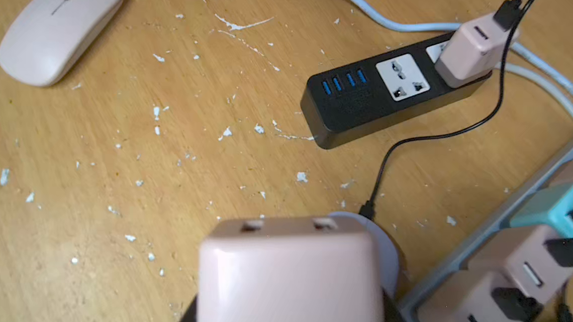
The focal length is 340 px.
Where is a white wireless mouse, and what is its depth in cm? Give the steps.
Location: (68, 14)
Edge pixels: (30, 2), (86, 48)
Size in pixels = sqrt((86 - 30)^2 + (48 - 2)^2) = 72 px
Physical size ≈ 5.7 cm
Distance from the camera = focal length * physical size / size in pixels = 340 * 5.7 / 72 = 26.9 cm
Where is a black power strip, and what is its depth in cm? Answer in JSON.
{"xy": [366, 96], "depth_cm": 26.0}
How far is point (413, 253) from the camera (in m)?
0.245
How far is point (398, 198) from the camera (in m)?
0.261
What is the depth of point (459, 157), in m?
0.280
